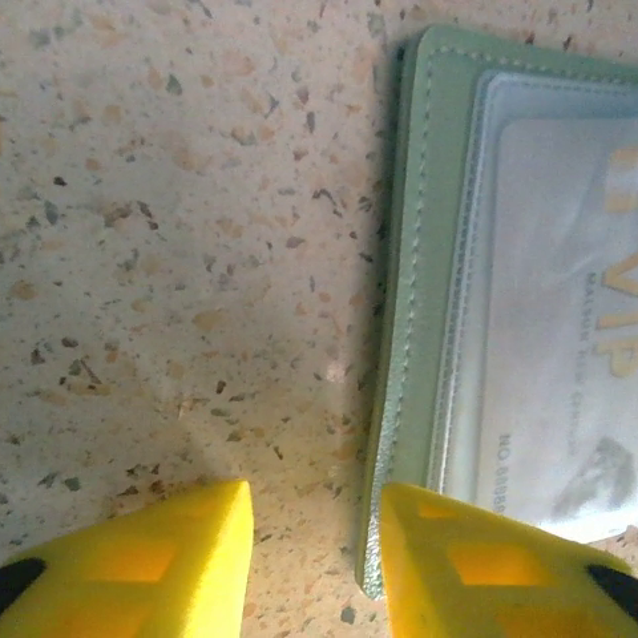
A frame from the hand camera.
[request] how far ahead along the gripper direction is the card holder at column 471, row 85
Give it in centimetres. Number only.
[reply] 3.0
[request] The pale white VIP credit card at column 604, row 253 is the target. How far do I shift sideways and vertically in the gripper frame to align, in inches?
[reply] right by 2.2, up by 1.5
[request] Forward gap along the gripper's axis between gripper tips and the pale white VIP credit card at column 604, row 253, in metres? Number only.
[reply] 0.029
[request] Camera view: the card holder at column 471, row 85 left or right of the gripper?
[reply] right
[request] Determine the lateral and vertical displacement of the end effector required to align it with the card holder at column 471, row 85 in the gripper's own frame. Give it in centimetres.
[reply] right by 2.6, up by 6.8
